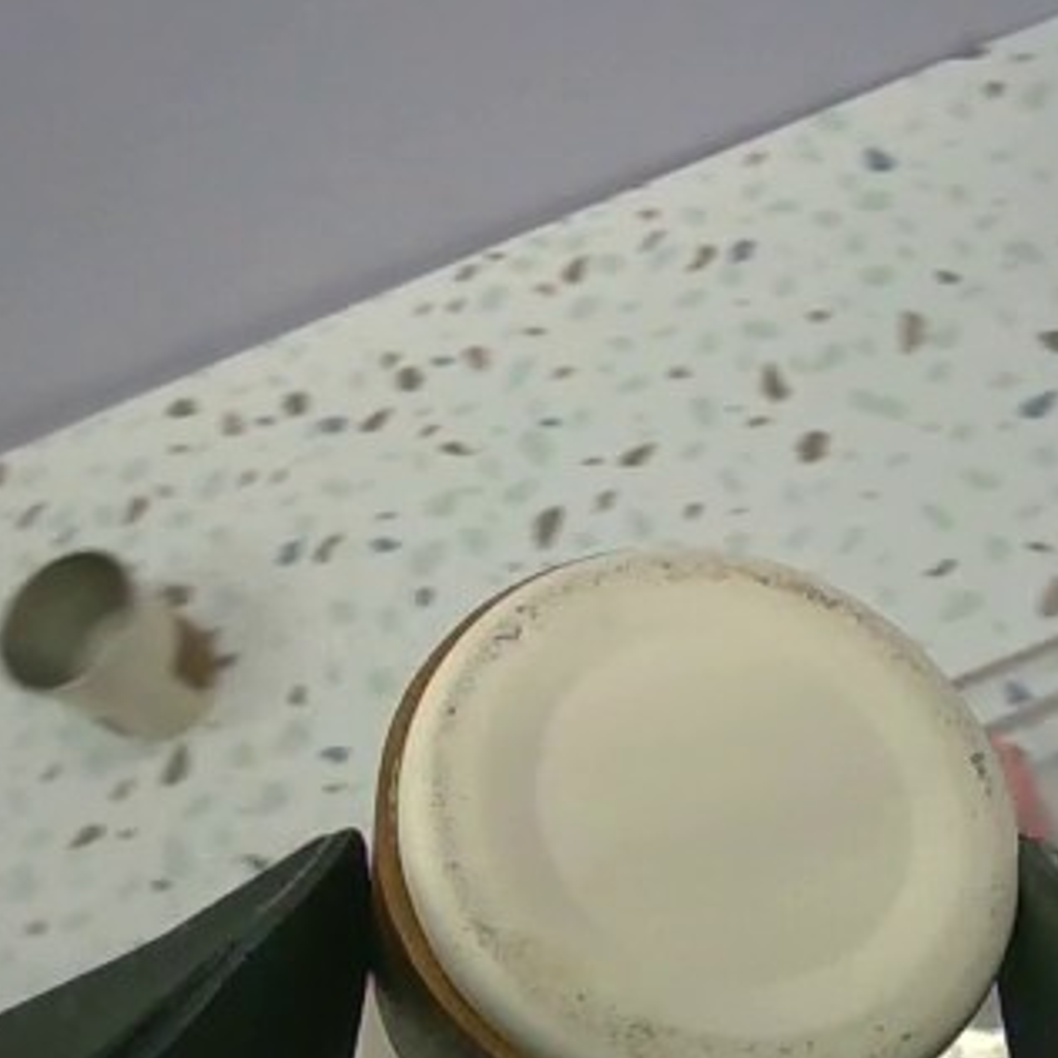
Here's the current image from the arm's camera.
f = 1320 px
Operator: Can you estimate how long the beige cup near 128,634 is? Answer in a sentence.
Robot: In the real world, the longest dimension of the beige cup near 128,634 is about 4.1 inches.
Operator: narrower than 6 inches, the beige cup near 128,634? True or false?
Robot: true
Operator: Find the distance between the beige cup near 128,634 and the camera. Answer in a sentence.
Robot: Along the camera's viewing axis, the beige cup near 128,634 is 24.6 inches out.
